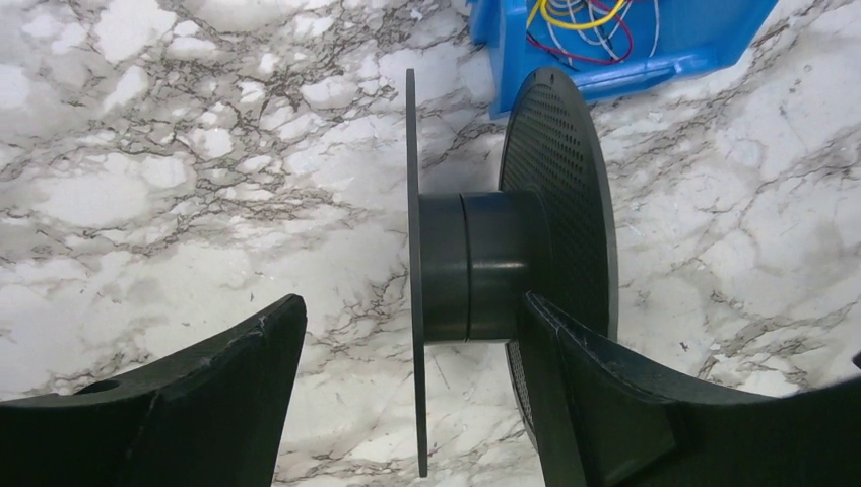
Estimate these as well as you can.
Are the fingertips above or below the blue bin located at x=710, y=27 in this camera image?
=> Below.
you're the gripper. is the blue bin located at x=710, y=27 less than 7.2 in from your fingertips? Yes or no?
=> No.
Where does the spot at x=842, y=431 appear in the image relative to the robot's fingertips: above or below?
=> Below.
